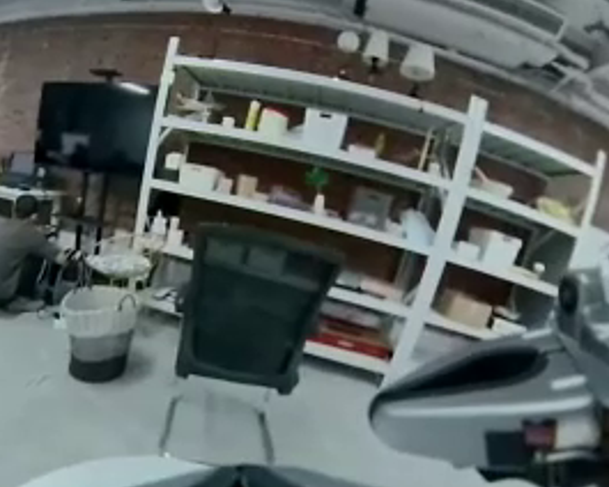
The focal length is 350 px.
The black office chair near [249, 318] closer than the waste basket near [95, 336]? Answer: yes
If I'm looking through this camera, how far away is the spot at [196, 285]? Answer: Depth: 109.2cm.
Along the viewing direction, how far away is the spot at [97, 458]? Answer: I'd say 99.5cm.
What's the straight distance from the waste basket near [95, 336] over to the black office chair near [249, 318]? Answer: I get 82.7cm.
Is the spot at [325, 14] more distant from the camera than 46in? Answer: yes
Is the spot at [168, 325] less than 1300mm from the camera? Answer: no
